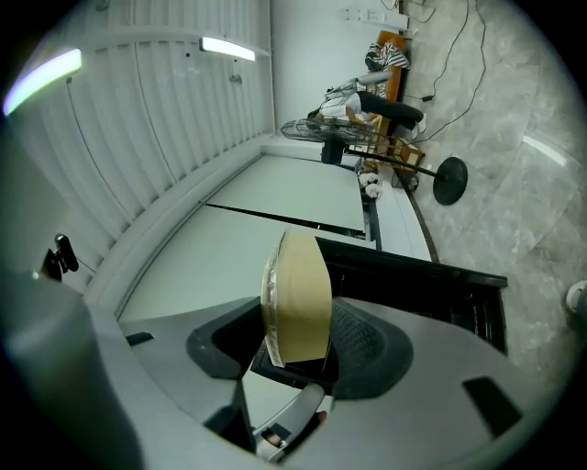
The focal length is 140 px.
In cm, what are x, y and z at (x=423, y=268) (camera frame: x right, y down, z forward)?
(40.3, 11.6, 34.7)

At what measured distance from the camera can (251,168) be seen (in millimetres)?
2320

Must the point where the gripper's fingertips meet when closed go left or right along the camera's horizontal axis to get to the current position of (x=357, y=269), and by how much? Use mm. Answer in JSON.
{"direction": "right", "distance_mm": 196}

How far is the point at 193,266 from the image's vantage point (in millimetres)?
1051

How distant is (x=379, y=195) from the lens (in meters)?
1.66

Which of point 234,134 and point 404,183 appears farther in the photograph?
point 234,134

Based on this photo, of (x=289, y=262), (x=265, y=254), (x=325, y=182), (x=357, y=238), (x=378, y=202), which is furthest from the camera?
(x=325, y=182)

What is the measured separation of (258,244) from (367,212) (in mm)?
1484

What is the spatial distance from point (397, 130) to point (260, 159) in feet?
8.76

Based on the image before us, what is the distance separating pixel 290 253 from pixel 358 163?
2703mm

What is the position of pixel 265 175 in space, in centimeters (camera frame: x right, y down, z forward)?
(-50.8, -90.1, 208.9)

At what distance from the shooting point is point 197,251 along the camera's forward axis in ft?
3.78

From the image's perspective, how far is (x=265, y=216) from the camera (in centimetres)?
145.7

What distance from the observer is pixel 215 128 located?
1.77 metres

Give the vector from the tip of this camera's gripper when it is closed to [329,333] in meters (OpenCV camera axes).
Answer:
(0.031, 0.023, -0.017)

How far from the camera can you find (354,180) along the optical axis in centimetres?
202.6

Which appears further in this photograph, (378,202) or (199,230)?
(378,202)

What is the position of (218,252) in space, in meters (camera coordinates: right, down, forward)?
(-0.709, 0.186, 1.146)

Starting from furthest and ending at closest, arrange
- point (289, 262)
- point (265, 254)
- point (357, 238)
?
point (357, 238) → point (265, 254) → point (289, 262)

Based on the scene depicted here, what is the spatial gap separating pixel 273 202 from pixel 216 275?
3.243 feet

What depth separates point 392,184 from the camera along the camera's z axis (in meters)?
1.53

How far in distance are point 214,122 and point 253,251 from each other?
223.9cm

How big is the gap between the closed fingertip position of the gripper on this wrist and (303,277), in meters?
0.03

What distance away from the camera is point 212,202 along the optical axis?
165.0 cm

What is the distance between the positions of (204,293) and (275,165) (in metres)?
2.25

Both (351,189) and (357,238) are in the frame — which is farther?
(351,189)

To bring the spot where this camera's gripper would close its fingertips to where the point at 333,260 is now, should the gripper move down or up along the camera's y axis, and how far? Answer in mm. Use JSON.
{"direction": "down", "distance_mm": 35}
